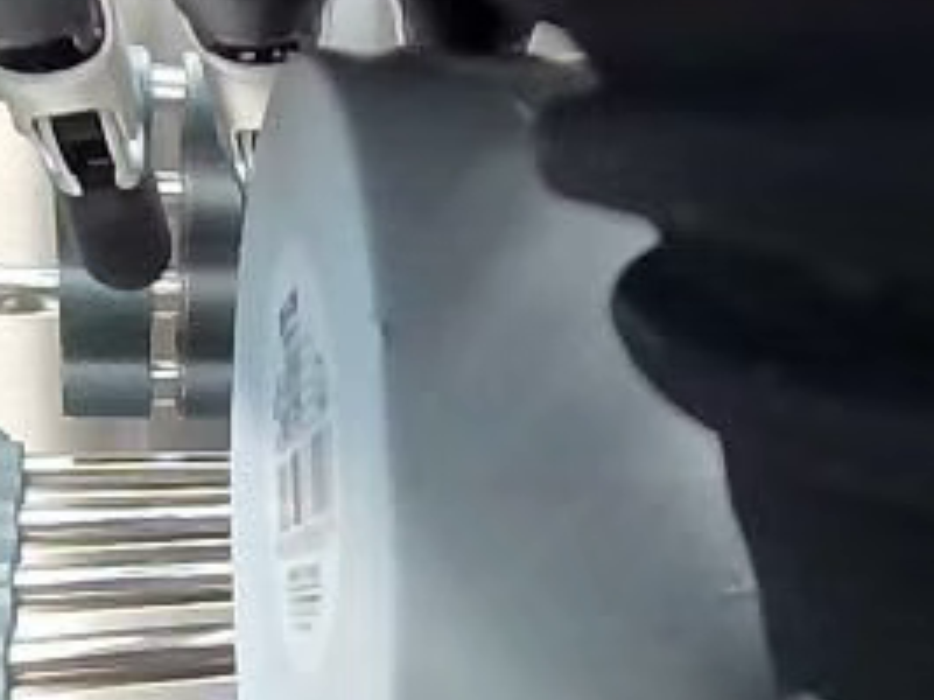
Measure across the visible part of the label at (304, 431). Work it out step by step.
True size ≈ 3.4 cm
Edge pixels: (301, 274), (310, 666)
Size in the image = sqrt((310 - 301)^2 + (666 - 274)^2) = 392 px
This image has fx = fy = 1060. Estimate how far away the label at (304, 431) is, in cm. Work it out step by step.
Distance from the camera = focal length * true size / size in the image = 1060 * 3.4 / 392 = 9.2 cm
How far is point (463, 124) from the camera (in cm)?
8.0
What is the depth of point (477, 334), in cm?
7.4
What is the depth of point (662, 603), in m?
0.07
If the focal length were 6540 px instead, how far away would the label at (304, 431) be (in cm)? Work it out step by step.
Distance from the camera = focal length * true size / size in the image = 6540 * 3.4 / 392 = 56.7 cm
